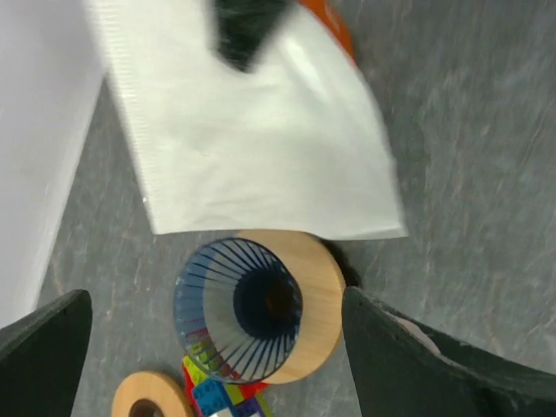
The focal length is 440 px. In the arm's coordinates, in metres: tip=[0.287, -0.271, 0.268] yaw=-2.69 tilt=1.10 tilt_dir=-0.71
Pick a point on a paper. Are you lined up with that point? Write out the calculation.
Paper: pixel (258, 145)
Where the gripper would land if it went straight down: (418, 282)
Offset right in the picture ~ 0.005 m (measured in the arm's xy plane; from this camera angle, the point appears left of the landing spot)
Offset up in the picture ~ 0.056 m
Picture right, in the arm's axes = (cos(yaw), sin(yaw)) = (cos(-2.69), sin(-2.69)) = (-0.900, -0.436)
Picture up, in the arm's axes = (-sin(yaw), cos(yaw)) = (0.436, -0.900)
Move = offset right * picture right + offset up * picture up = 0.005 * (-0.900, -0.436) + 0.056 * (0.436, -0.900) = (0.020, -0.053) m
Goal = tip + move = (0.287, -0.271) + (0.020, -0.053) = (0.307, -0.324) m
Length of the move = sqrt(0.020**2 + (-0.053)**2) = 0.057 m
Lined up (within 0.02 m)? 0.057 >= 0.02, so no
